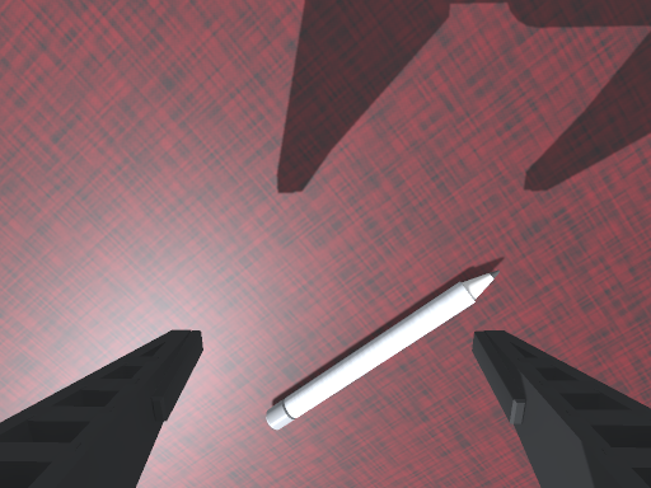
[request] For the log: distance between the spot at column 146, row 120 and the pen seen at column 379, row 350 (inches)? Roughly is fine. Don't use digits.
[reply] four inches
[request] For the log: distance between the spot at column 237, row 50 and the spot at column 150, row 275 (inches)? Roughly is fine. Don't use digits.
[reply] three inches
[request] For the log: distance between the spot at column 497, row 428 and the spot at column 464, row 155 (inches)? Roughly is fine. Don't use digits.
[reply] four inches
[request] For the log: distance between the spot at column 636, row 367 and the spot at column 627, row 177 (inches)? Roughly is fine. Don't use digits.
[reply] three inches
